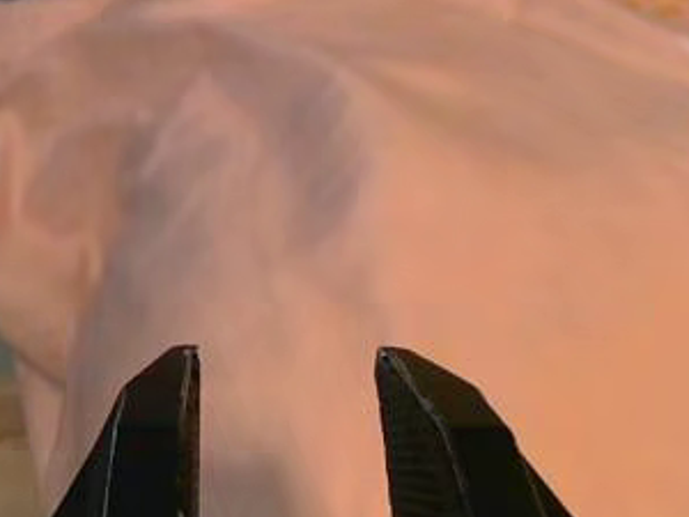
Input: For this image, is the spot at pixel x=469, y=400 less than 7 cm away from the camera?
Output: Nope
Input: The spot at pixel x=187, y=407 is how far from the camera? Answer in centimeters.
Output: Around 9.5 cm
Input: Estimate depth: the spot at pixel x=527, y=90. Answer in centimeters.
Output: Around 32.8 cm
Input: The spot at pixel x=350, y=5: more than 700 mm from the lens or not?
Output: Nope
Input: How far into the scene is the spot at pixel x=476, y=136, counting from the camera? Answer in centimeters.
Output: Around 30.4 cm
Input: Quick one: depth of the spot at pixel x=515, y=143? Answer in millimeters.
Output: Around 306 mm
